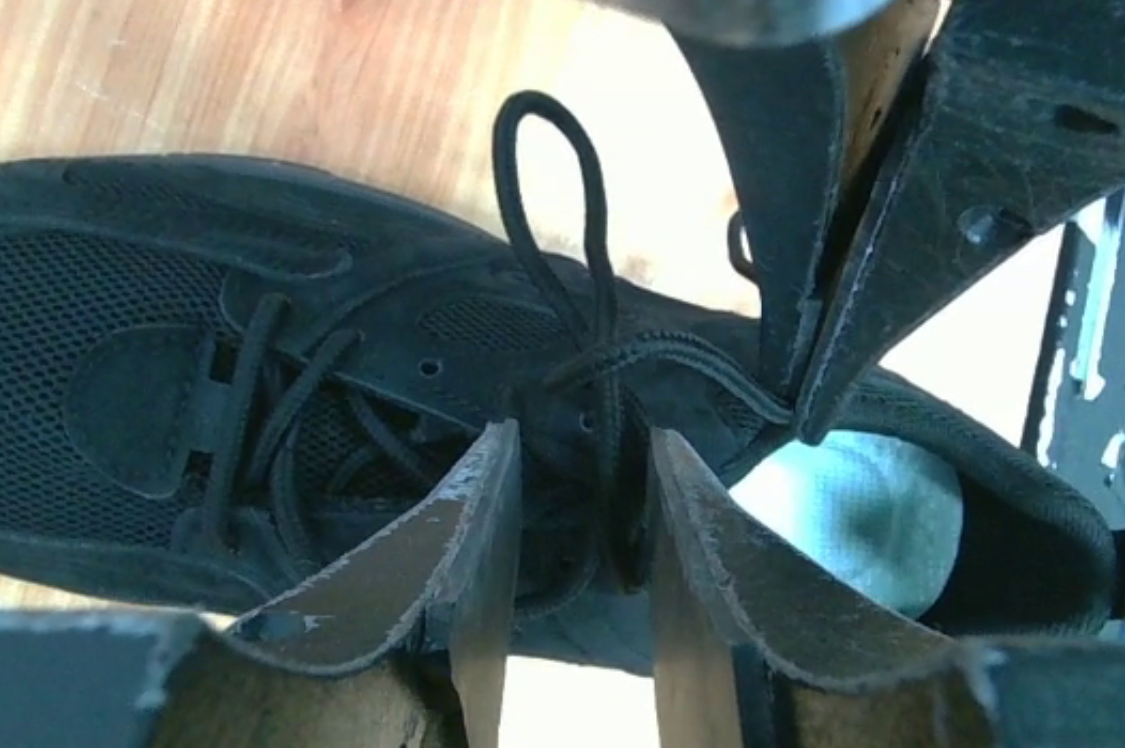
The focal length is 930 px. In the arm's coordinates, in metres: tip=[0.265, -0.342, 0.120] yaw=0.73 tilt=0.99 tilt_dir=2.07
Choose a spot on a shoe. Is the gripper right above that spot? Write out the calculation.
Shoe: at (118, 372)
Spot straight below the gripper: (562, 442)
Error right in the image ≈ -0.072 m
Error up in the image ≈ 0.011 m
Image right, in the arm's axes = (cos(yaw), sin(yaw)) = (cos(0.73), sin(0.73)) = (0.745, 0.667)
Image up, in the arm's axes = (-sin(yaw), cos(yaw)) = (-0.667, 0.745)
Move = error right × image right + error up × image up = -0.072 × (0.745, 0.667) + 0.011 × (-0.667, 0.745) = (-0.061, -0.040) m
Goal = tip + move = (0.265, -0.342) + (-0.061, -0.040) = (0.204, -0.382) m
Length of the move = √((-0.061)² + (-0.040)²) = 0.073 m
Lined up (within 0.02 m)? 0.073 ≥ 0.02, so no
